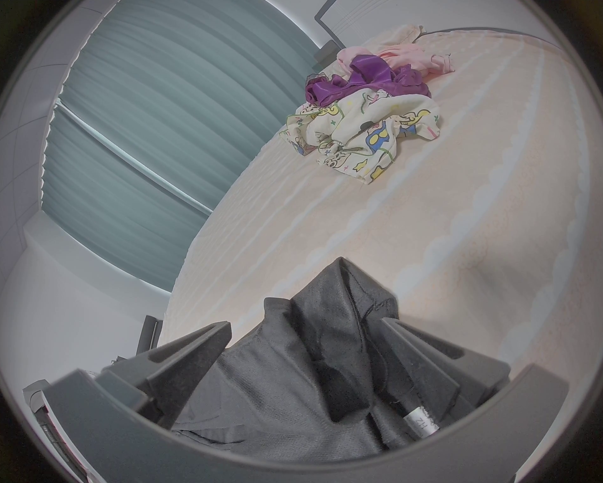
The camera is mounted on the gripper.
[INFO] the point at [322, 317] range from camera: 11.8 cm
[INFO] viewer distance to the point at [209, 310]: 31.9 cm
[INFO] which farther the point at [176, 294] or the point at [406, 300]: The point at [176, 294]
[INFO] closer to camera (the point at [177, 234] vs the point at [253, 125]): The point at [253, 125]
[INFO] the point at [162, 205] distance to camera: 131.8 cm
